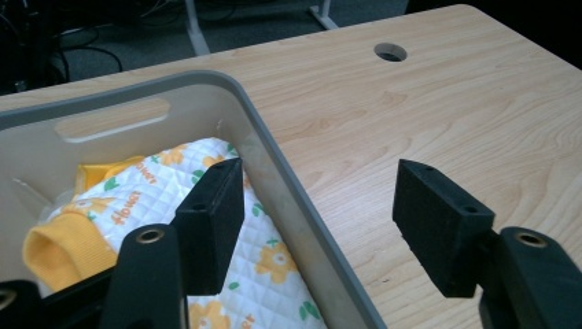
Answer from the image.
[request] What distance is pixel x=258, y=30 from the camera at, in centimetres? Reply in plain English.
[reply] Pixel x=258, y=30 has a depth from the camera of 168.0cm.
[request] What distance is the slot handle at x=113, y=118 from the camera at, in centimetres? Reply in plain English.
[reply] The slot handle at x=113, y=118 has a depth from the camera of 24.0cm.
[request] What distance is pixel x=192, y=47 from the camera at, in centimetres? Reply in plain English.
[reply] Pixel x=192, y=47 has a depth from the camera of 153.4cm.
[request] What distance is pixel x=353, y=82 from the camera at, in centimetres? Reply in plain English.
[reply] Pixel x=353, y=82 has a depth from the camera of 39.1cm.
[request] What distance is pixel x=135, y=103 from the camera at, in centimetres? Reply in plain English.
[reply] Pixel x=135, y=103 has a depth from the camera of 23.4cm.
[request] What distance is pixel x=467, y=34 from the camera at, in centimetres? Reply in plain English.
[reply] Pixel x=467, y=34 has a depth from the camera of 48.7cm.
